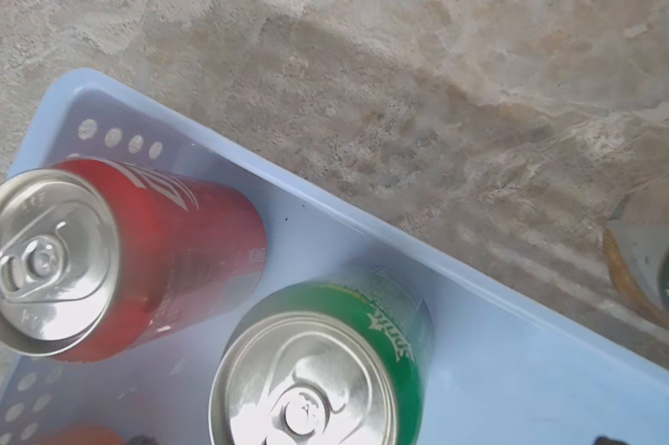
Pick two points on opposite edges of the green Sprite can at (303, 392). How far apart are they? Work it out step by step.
Actual size ≈ 6.2 cm
Opposite edges: (215, 380), (422, 408)
Apparent size = √((422 − 215)² + (408 − 380)²) = 209 px
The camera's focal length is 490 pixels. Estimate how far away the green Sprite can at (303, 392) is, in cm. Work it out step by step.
Depth = focal length × actual size / apparent size = 490 × 6.2 / 209 = 14.5 cm
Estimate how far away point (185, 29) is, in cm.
28.7
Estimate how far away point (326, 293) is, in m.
0.150
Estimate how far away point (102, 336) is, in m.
0.157
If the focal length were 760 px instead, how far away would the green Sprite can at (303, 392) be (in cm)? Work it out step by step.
Depth = focal length × actual size / apparent size = 760 × 6.2 / 209 = 22.5 cm
